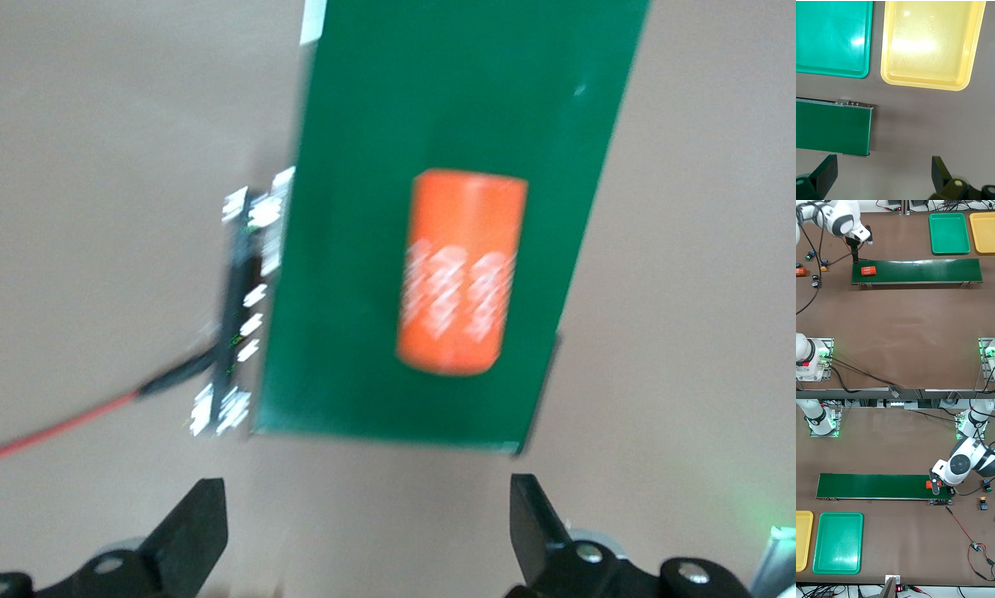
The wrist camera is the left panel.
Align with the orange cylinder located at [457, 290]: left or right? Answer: Right, no doubt.
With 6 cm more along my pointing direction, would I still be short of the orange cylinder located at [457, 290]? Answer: No.
